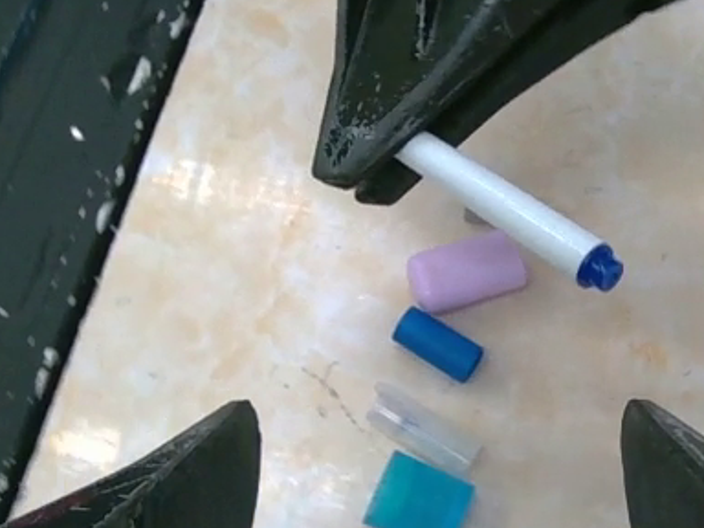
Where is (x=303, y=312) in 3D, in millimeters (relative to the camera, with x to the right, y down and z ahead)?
(-17, 18, 301)

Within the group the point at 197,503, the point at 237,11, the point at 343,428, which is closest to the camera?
the point at 197,503

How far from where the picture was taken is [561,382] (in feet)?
0.926

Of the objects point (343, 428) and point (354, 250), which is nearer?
point (343, 428)

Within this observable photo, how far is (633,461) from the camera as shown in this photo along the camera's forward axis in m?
0.131

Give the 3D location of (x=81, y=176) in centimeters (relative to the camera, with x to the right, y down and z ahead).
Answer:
(-10.4, -3.3, 32.9)

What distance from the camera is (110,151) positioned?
13.13 inches

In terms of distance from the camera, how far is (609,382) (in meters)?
0.281

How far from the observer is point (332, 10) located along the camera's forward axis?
362 mm

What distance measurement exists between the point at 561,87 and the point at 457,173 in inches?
7.39

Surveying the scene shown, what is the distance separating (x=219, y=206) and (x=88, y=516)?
0.233m

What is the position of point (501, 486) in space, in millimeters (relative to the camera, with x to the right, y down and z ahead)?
(52, 78, 268)

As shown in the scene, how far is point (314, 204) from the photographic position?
32.0cm

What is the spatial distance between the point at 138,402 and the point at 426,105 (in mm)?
167

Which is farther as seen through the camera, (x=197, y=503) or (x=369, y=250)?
(x=369, y=250)

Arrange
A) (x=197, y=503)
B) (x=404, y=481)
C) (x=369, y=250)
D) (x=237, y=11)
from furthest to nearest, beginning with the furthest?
(x=237, y=11) → (x=369, y=250) → (x=404, y=481) → (x=197, y=503)

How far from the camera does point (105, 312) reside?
1.002ft

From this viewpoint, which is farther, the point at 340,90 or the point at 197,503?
the point at 340,90

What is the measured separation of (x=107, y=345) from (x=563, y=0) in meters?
0.205

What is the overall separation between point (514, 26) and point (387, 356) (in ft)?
0.495

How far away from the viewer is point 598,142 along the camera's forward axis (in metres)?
0.326

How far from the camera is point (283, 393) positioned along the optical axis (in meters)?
0.288

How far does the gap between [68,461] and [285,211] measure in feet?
0.391
